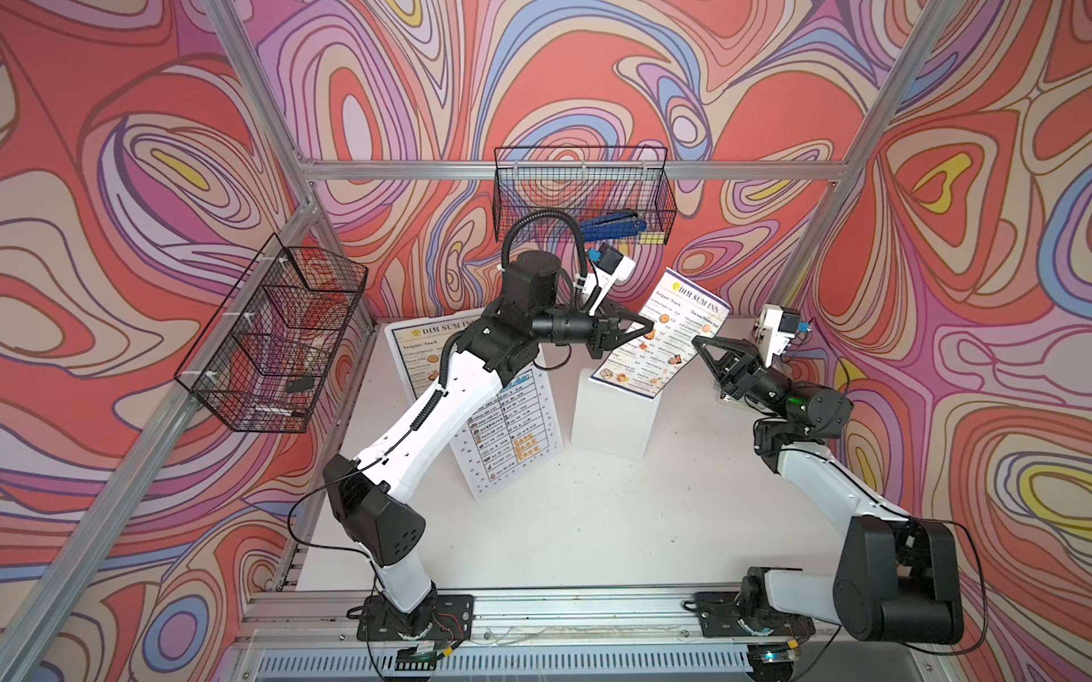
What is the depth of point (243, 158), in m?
0.767
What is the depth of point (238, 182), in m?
0.750
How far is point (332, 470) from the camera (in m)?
0.444
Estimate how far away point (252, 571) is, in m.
0.782
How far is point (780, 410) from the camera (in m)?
0.645
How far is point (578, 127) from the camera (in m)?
0.870
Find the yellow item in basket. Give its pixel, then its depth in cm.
(647, 237), 85.5 cm
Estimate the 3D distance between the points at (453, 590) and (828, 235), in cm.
115.0
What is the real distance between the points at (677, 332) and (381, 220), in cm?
77.5
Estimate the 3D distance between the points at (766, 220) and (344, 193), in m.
1.012
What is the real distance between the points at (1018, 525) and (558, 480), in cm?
73.0
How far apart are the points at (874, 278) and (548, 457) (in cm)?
77.9
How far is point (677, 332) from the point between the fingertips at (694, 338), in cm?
4.0
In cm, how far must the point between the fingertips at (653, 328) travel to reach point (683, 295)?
6.6
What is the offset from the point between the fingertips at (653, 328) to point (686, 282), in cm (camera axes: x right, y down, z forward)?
4.6, -6.6, -0.6
